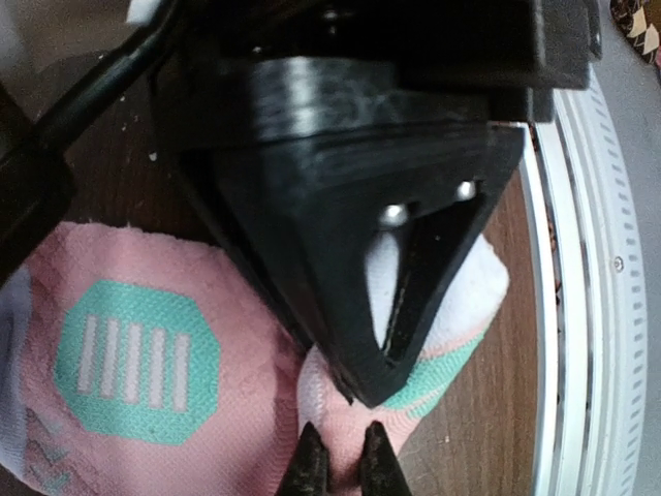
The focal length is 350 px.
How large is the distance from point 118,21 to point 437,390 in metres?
0.190

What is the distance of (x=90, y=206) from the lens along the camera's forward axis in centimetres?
9.7

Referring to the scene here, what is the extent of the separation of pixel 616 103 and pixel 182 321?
0.344 metres

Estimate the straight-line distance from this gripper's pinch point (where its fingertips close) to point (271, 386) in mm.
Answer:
27

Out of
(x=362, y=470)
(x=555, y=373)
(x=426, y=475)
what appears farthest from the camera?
(x=555, y=373)

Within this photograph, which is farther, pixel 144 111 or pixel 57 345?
pixel 144 111

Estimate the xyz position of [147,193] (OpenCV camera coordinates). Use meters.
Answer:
(-0.065, -0.022, 0.104)

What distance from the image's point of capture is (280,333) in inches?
4.19

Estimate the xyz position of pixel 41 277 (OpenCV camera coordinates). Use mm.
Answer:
(-96, 6, 83)

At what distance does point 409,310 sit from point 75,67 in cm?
15.4

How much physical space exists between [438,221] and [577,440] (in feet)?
0.574

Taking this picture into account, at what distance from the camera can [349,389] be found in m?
0.084

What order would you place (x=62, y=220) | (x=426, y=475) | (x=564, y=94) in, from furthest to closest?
(x=564, y=94), (x=426, y=475), (x=62, y=220)

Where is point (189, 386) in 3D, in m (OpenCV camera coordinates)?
(-0.045, 0.038, 0.093)

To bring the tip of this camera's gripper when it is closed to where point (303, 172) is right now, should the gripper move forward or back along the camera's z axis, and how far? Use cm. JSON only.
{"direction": "back", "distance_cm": 5.3}

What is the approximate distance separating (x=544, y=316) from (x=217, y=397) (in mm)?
148

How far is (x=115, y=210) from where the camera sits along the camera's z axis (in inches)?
3.92

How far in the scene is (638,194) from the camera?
19.9 centimetres

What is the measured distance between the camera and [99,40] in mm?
103

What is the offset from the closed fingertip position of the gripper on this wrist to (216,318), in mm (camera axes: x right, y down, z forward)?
(-39, -35, 8)

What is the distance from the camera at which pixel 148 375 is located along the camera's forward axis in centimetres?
8.9

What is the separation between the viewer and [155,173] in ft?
0.346

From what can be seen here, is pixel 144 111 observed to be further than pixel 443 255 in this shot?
Yes

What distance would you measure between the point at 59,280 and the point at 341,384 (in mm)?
92

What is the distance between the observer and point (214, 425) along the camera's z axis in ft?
0.304

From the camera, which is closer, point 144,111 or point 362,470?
point 362,470

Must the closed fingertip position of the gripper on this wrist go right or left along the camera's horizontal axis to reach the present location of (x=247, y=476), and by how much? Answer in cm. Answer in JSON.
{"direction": "left", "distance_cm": 3.0}
